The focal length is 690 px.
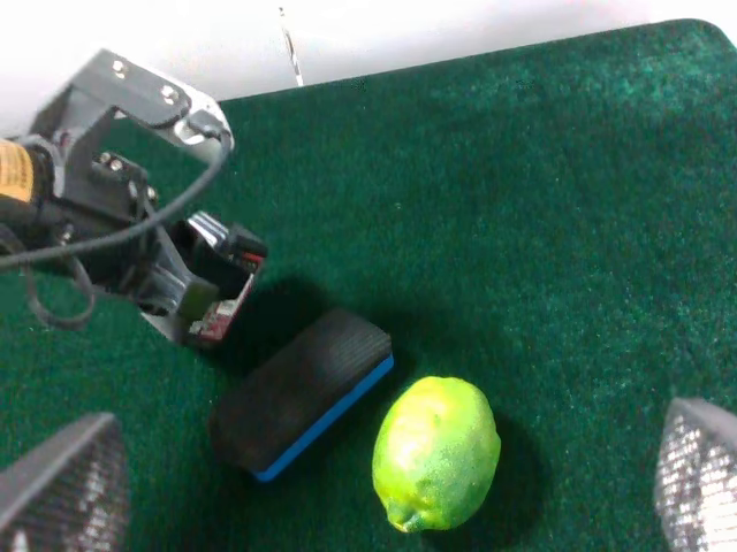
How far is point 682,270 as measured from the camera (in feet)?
1.43

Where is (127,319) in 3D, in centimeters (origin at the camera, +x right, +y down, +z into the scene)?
(-16.3, 2.6, 47.6)

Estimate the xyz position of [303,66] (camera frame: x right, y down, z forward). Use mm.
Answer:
(-58, -201, 652)

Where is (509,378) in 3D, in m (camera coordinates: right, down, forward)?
(0.084, 0.057, 0.404)

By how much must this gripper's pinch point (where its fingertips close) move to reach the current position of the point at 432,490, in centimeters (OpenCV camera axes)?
(2.6, 6.6, 20.0)

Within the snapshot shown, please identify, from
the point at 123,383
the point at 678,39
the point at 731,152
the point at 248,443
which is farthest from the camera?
the point at 678,39

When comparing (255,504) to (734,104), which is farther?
(734,104)

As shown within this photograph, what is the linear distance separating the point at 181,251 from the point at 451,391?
0.579ft

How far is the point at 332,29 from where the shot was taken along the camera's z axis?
0.63 meters

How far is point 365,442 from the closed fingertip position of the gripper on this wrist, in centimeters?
28.0

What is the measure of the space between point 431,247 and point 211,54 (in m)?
0.31

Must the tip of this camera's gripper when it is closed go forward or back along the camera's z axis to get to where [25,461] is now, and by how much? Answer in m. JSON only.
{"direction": "back", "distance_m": 0.023}

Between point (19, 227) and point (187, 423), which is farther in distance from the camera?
point (187, 423)

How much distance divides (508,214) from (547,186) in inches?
1.54

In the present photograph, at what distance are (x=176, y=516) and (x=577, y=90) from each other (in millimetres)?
441

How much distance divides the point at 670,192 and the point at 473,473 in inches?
10.58

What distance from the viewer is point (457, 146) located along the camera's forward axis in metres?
0.55

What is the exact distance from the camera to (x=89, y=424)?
0.373 ft

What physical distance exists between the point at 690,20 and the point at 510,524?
0.49 metres

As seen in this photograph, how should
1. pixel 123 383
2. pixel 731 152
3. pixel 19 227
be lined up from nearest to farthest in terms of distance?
1. pixel 19 227
2. pixel 123 383
3. pixel 731 152

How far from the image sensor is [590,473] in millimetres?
362

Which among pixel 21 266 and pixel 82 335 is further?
pixel 82 335

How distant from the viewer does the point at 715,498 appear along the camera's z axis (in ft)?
0.36

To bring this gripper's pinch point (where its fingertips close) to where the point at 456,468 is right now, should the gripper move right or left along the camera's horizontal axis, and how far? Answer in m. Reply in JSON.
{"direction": "right", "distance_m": 0.038}

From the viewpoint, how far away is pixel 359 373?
398 mm

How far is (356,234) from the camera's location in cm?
50.2

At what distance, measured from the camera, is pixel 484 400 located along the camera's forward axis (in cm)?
35.5
